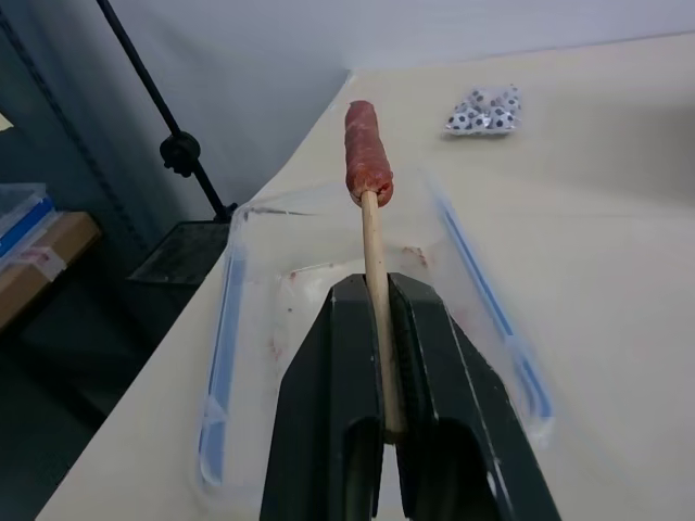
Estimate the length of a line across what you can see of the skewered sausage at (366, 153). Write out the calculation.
Physical span ≈ 1.4 cm
Edge pixels: (346, 154), (385, 153)
Span in the image = √((385 - 346)² + (154 - 153)²) = 39 px
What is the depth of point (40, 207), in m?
0.816
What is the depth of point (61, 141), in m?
0.779
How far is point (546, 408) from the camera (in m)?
0.202
